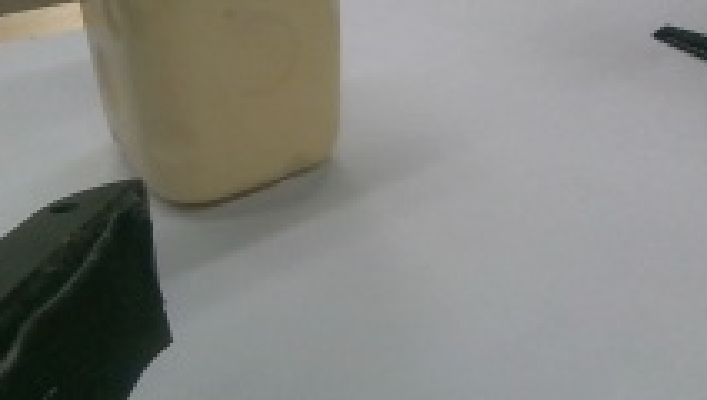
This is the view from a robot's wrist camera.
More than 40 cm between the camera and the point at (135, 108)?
No.
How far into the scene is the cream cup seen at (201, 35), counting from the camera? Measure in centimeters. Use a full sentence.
The camera is separated from the cream cup seen at (201, 35) by 24.3 cm.
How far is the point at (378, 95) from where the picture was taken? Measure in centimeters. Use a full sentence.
Measured from the camera, the point at (378, 95) is 36.4 cm away.
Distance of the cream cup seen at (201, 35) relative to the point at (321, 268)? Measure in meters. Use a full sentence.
Measured point to point, the point at (321, 268) and the cream cup seen at (201, 35) are 0.090 m apart.
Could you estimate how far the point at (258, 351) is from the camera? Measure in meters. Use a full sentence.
The point at (258, 351) lies at roughly 0.231 m from the camera.
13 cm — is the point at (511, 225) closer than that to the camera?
No.
